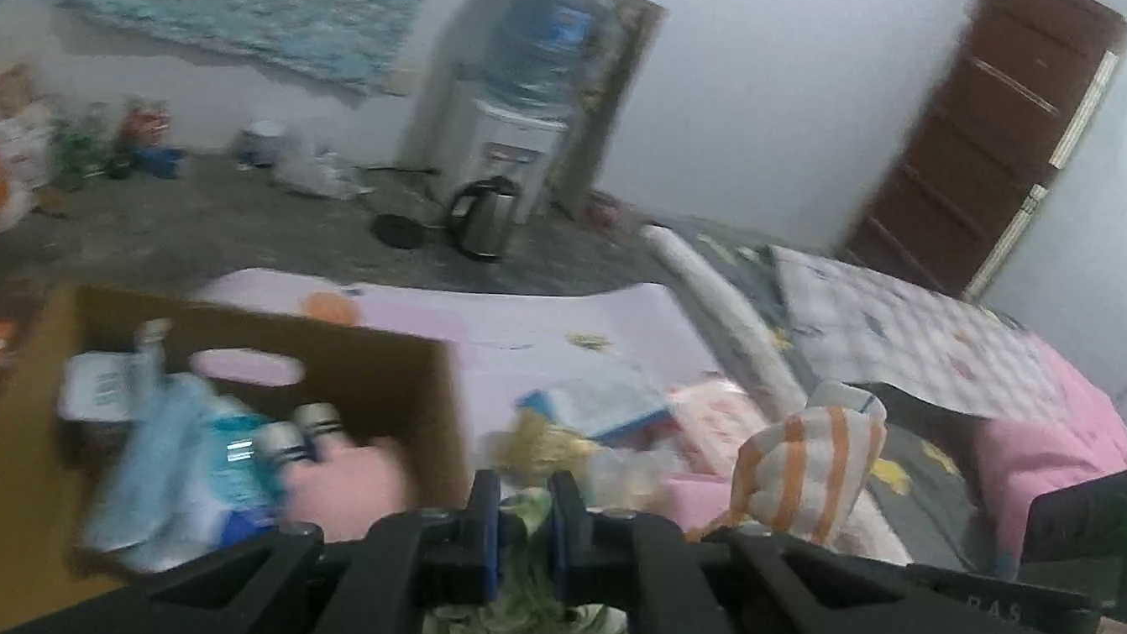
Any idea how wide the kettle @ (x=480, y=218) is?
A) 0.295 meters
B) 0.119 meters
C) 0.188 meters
C) 0.188 meters

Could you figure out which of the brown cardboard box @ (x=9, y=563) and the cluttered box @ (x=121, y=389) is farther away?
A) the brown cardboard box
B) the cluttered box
B) the cluttered box

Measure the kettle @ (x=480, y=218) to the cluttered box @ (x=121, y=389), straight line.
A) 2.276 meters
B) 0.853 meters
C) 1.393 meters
C) 1.393 meters

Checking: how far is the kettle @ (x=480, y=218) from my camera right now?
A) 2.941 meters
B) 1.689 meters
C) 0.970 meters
B) 1.689 meters

